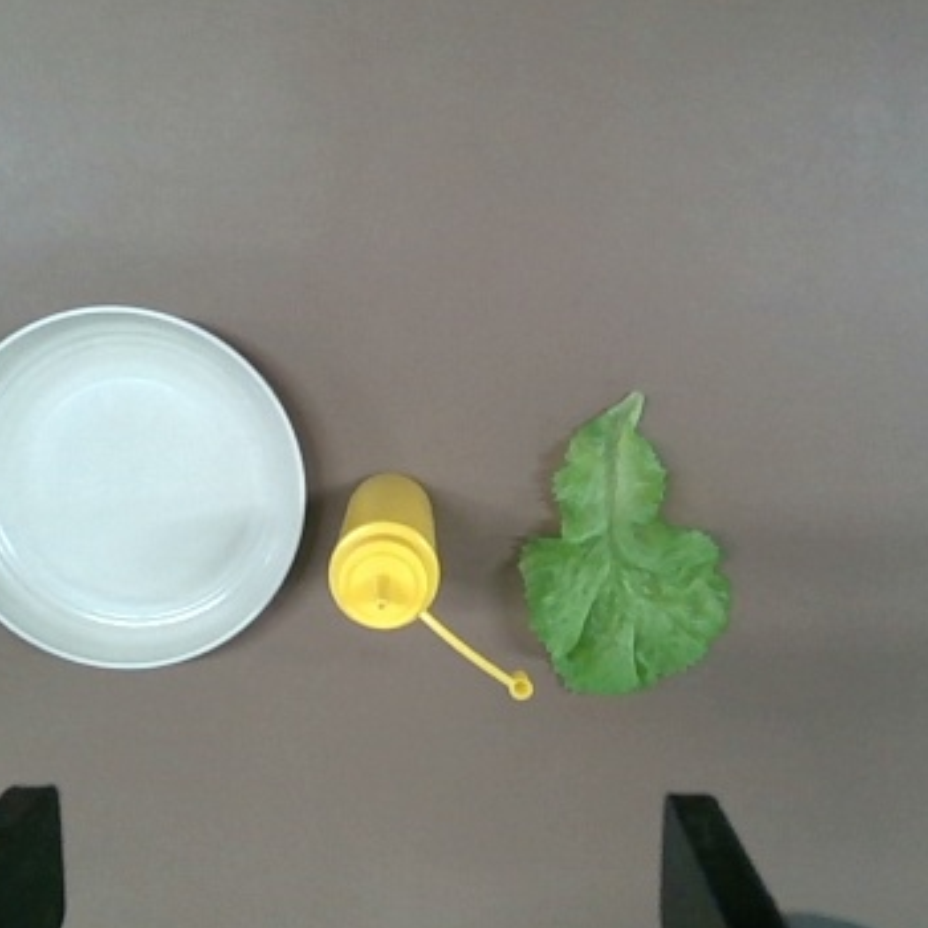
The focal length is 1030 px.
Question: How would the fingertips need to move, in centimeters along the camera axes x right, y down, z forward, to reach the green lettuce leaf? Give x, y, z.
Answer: (11.5, 1.3, 41.3)

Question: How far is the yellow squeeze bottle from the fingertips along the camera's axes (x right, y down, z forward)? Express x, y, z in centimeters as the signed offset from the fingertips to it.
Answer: (-1.1, -1.5, 27.1)

